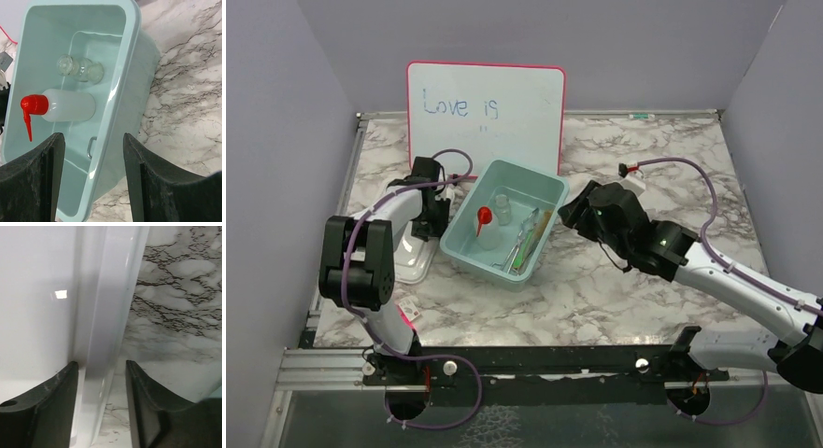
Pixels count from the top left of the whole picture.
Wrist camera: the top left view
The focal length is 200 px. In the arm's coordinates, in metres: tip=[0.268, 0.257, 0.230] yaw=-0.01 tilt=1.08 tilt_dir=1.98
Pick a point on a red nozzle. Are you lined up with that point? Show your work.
Red nozzle: pixel (37, 105)
Going straight down, the gripper lands at: (180, 130)
Offset right in the image ≈ -0.175 m
Offset up in the image ≈ 0.041 m
Image right, in the arm's axes = (cos(yaw), sin(yaw)) = (cos(-0.01), sin(-0.01)) = (1.000, -0.010)
Image up, in the arm's axes = (-sin(yaw), cos(yaw)) = (0.010, 1.000)
Move = offset right · image right + offset up · image up = -0.175 · (1.000, -0.010) + 0.041 · (0.010, 1.000) = (-0.175, 0.043) m
New position = tip + move = (0.268, 0.257) + (-0.175, 0.043) = (0.093, 0.300) m
Distance to move = √((-0.175)² + 0.043²) = 0.180 m
Lined up (within 0.02 m)? 0.180 ≥ 0.02, so no
